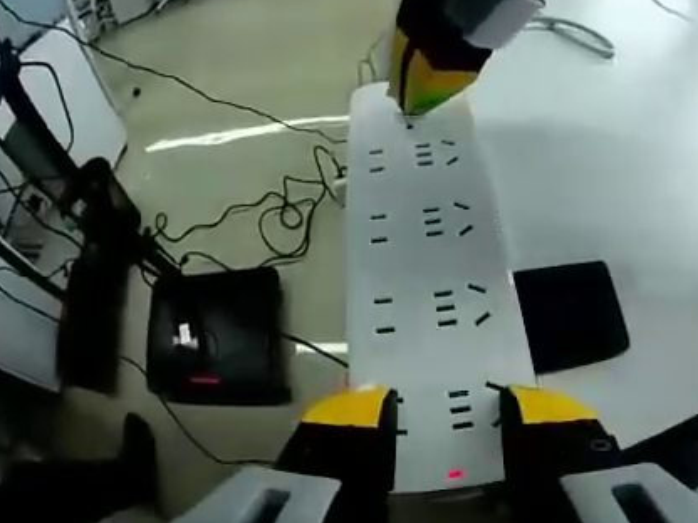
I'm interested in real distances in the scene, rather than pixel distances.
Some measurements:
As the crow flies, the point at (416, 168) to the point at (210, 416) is 965 millimeters.
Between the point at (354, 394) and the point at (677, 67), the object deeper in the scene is the point at (677, 67).
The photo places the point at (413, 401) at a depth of 125 millimeters.
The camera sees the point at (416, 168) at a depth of 172 millimeters.
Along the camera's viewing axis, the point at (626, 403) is 115 millimeters out.
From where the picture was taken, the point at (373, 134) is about 190 millimeters away.
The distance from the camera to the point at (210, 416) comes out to 878 millimeters.
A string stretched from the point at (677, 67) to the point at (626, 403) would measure 389 millimeters.
